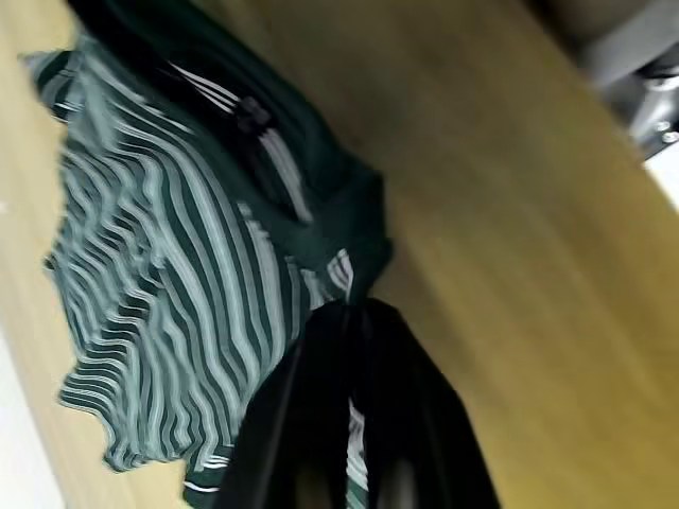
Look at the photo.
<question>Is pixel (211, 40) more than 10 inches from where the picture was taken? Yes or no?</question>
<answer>No</answer>
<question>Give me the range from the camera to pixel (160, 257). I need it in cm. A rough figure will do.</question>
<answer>Maybe 19 centimeters.</answer>
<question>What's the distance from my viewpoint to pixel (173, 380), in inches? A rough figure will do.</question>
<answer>About 8 inches.</answer>
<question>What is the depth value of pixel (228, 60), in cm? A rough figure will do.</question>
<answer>Approximately 12 centimeters.</answer>
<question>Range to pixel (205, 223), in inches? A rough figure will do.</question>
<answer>6 inches from the camera.</answer>
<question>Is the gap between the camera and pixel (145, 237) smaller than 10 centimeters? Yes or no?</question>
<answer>No</answer>
